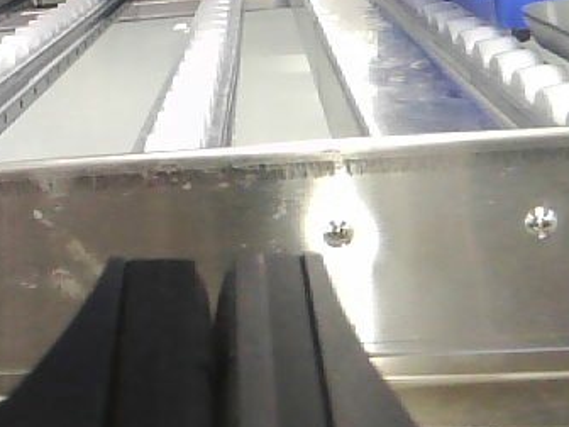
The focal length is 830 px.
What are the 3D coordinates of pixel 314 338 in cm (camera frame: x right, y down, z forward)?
(0.3, 1.4, 9.6)

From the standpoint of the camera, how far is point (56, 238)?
0.781ft

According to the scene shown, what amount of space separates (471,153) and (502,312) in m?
0.048

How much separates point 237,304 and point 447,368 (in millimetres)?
169

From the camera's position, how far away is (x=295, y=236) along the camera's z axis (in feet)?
0.789

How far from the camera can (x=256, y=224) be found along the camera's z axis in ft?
0.784

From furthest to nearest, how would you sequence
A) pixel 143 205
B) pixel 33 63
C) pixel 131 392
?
pixel 33 63, pixel 143 205, pixel 131 392

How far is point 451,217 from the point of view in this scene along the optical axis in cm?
24.1

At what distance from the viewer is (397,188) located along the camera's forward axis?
0.778 ft

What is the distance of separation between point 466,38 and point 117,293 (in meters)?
0.418

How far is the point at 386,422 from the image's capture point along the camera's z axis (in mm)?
84

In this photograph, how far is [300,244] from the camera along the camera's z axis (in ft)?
0.792

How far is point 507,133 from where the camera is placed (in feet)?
0.782

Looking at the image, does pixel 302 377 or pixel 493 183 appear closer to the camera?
pixel 302 377

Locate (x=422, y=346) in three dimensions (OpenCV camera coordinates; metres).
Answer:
(0.040, 0.038, 0.254)

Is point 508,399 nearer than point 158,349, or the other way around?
point 158,349

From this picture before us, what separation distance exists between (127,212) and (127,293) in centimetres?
13.4

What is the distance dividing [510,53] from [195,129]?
0.563 ft

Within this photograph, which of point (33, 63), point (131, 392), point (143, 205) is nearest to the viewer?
point (131, 392)

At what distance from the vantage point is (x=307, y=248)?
0.242 metres

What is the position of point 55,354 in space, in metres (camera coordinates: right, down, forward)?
(-0.025, 0.015, 0.092)
